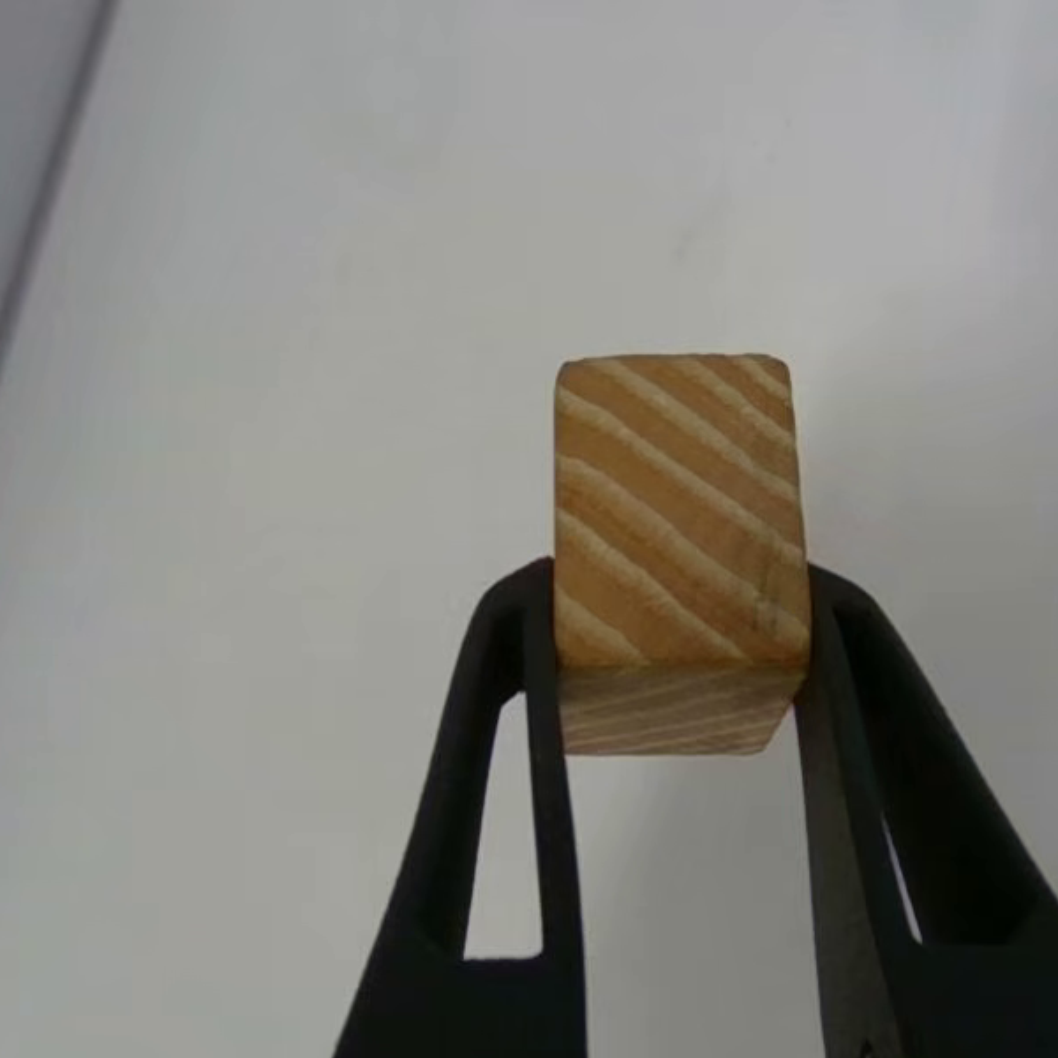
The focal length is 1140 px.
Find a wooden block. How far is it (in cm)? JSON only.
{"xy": [678, 551], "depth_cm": 11.3}
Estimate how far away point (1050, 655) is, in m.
0.244
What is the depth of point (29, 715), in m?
0.312
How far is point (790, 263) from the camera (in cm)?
24.3
